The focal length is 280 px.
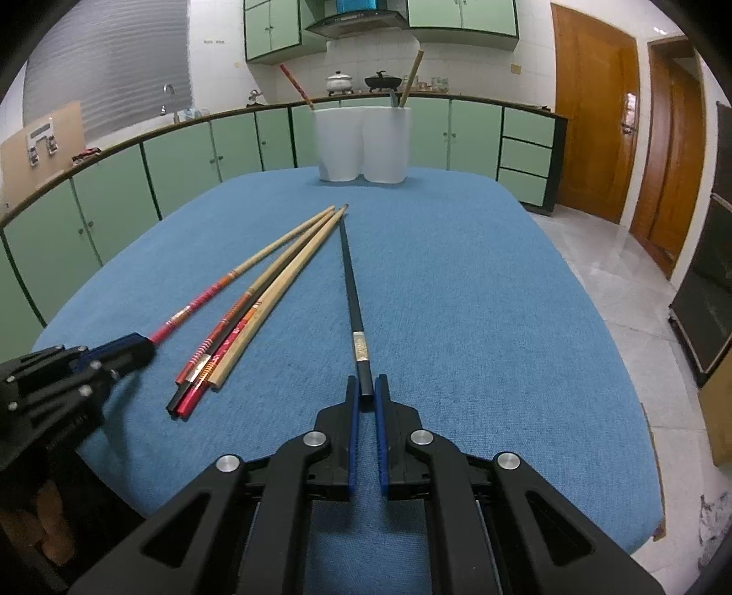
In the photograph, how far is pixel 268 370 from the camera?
0.466 ft

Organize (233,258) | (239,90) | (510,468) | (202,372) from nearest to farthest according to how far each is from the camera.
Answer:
(510,468) < (202,372) < (233,258) < (239,90)

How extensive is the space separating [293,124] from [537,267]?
8.019 ft

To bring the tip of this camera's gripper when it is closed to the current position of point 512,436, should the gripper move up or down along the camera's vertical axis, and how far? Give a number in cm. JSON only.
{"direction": "down", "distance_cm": 2.0}

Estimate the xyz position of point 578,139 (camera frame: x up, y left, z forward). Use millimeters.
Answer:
(1487, -1840, 1561)

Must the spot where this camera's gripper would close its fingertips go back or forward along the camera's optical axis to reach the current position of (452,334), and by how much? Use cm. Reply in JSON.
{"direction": "forward", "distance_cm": 2.8}

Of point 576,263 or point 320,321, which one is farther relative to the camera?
point 576,263

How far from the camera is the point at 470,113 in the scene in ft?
4.83

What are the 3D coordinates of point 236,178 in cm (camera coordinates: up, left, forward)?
(30.3, 29.8, 54.2)

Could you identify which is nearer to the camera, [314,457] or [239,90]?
[314,457]

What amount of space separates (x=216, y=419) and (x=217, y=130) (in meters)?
1.90

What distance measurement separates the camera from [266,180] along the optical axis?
478mm

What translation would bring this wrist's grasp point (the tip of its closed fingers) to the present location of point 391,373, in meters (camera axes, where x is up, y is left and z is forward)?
(0.005, -0.012, 0.010)

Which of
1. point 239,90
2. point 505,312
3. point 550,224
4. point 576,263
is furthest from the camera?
point 239,90

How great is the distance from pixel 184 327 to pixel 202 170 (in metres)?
1.70

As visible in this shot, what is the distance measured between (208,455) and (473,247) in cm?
25.2

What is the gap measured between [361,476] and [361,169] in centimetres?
43.1

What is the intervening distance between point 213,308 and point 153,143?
1554mm

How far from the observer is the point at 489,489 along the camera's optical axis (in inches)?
2.49

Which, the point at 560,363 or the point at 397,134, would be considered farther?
the point at 397,134

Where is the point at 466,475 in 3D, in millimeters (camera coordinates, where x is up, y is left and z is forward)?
(-45, -27, 64)

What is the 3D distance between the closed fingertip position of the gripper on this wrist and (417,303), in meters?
0.07

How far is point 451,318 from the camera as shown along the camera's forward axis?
168 millimetres

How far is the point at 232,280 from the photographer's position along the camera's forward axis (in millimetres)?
212

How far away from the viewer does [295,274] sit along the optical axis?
0.20 m

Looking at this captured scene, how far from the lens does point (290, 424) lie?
0.12 metres

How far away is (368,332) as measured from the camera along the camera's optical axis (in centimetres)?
16.1
